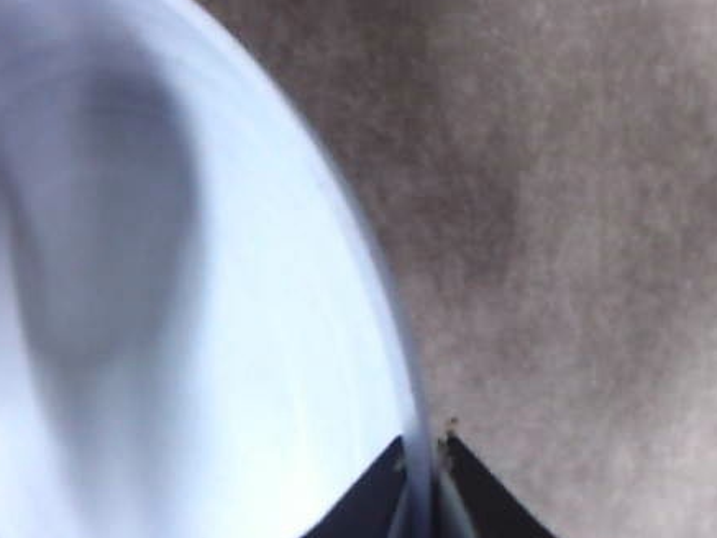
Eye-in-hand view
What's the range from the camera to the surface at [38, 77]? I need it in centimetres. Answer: 17.8
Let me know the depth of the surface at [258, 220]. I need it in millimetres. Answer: 158
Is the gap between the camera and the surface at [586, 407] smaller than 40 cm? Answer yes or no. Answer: Yes.
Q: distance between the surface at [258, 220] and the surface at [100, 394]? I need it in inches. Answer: 2.8
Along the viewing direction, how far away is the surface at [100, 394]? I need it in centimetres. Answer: 19.5
